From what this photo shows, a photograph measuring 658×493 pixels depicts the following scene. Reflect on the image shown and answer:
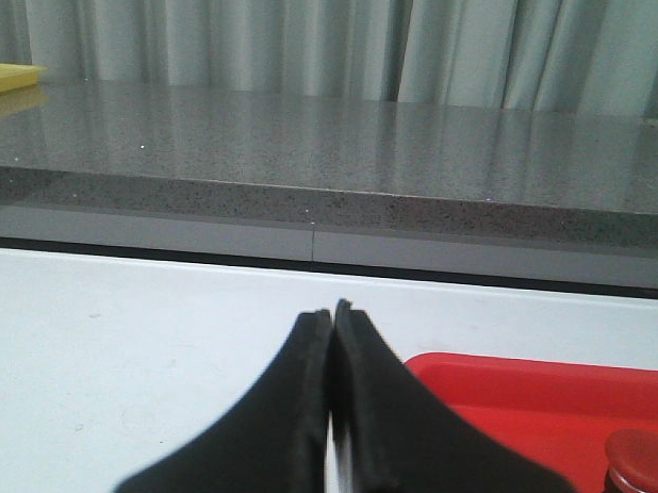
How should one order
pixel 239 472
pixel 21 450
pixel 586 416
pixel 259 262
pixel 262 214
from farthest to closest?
pixel 259 262 → pixel 262 214 → pixel 586 416 → pixel 21 450 → pixel 239 472

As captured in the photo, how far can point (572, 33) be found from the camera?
3.378ft

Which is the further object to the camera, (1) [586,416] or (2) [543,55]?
(2) [543,55]

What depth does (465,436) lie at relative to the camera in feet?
0.236

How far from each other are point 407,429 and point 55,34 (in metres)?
1.273

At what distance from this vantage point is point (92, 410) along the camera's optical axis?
37.2 centimetres

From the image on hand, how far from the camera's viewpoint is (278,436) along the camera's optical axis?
0.237ft

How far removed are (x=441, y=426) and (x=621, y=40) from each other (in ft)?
4.033

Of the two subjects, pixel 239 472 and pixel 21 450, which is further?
pixel 21 450

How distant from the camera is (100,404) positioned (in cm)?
37.8

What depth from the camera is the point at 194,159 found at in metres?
0.611

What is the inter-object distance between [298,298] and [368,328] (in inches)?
16.41

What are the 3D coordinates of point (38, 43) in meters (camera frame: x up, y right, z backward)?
(0.426, -0.608, -1.088)

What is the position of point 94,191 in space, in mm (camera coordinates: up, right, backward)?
(59, -249, -556)

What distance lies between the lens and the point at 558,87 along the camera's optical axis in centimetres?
107.6

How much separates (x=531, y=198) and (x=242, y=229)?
1.009 ft

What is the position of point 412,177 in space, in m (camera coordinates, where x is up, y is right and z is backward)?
(0.079, 0.096, -0.594)

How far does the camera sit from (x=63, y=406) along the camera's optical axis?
37.4cm

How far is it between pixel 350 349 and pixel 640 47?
1207 mm

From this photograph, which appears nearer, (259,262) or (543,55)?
(259,262)

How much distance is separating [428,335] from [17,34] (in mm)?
1134

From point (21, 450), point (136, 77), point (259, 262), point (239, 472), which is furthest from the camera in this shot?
point (136, 77)

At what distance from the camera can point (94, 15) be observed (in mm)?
1076
